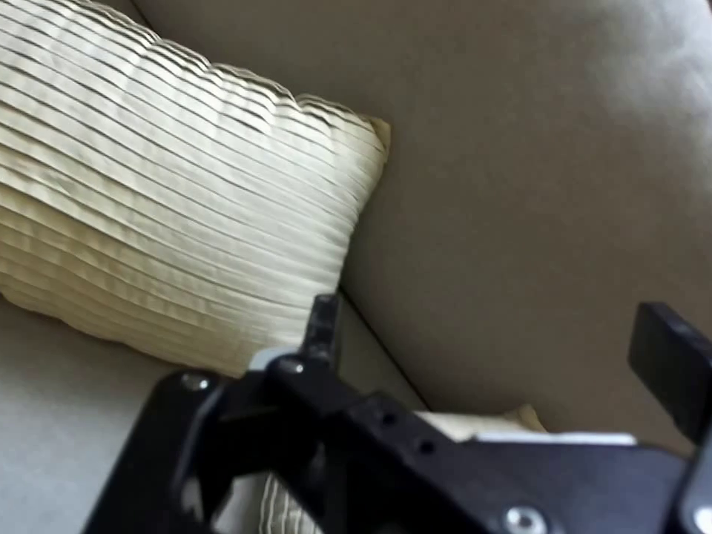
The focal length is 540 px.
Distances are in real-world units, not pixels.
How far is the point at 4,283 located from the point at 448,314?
14.74 inches

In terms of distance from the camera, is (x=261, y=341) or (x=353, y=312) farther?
(x=353, y=312)

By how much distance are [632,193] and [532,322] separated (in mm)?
140

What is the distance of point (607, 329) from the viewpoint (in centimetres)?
46.5

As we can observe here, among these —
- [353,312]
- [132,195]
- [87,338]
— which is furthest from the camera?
[353,312]

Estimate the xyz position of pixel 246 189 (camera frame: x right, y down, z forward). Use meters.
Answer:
(-0.086, -0.061, 0.431)

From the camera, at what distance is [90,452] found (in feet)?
1.461

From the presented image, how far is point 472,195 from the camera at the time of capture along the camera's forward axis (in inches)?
18.95

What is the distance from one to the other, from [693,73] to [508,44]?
0.476 ft

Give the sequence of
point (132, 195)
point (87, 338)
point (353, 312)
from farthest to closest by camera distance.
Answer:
1. point (353, 312)
2. point (87, 338)
3. point (132, 195)

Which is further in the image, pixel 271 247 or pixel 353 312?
pixel 353 312

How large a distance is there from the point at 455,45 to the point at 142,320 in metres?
0.340

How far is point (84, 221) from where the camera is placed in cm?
40.0

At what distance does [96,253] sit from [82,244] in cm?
1.1

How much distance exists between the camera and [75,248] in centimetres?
40.5

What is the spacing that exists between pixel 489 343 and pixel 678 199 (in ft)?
0.671

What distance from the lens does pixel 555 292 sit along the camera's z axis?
0.473m

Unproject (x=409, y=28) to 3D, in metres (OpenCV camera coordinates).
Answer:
(0.046, -0.204, 0.465)

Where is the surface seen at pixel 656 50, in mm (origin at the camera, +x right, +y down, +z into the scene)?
(236, -170, 420)

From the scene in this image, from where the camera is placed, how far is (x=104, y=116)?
407mm

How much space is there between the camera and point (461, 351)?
0.543 meters

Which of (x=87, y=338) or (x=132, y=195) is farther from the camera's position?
(x=87, y=338)

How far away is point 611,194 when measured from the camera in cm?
43.8
